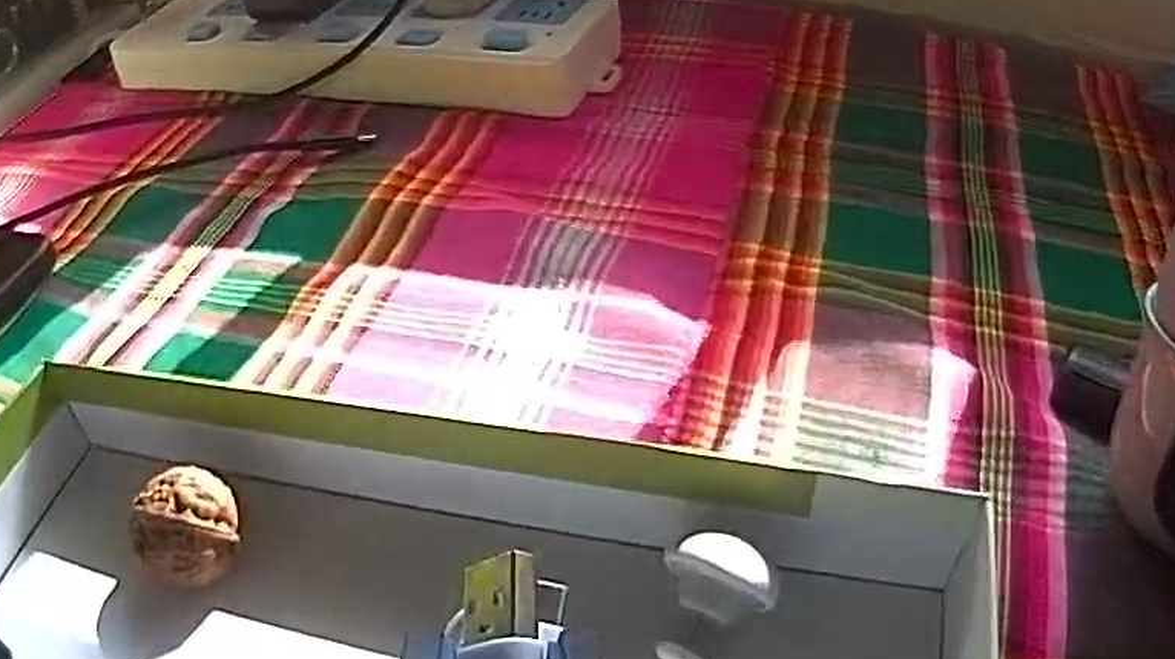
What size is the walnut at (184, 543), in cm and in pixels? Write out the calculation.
Physical size ≈ 3.0 cm
Opposite edges: (184, 466), (184, 587)
Size in pixels = 587 - 466 = 121 px
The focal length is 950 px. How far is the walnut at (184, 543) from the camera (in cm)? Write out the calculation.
Distance from the camera = focal length * physical size / size in pixels = 950 * 3.0 / 121 = 23.6 cm
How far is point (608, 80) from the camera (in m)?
0.387
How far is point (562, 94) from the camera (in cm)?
36.3
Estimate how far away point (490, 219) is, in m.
0.317
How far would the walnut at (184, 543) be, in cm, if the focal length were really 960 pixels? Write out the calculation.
Distance from the camera = focal length * physical size / size in pixels = 960 * 3.0 / 121 = 23.8 cm
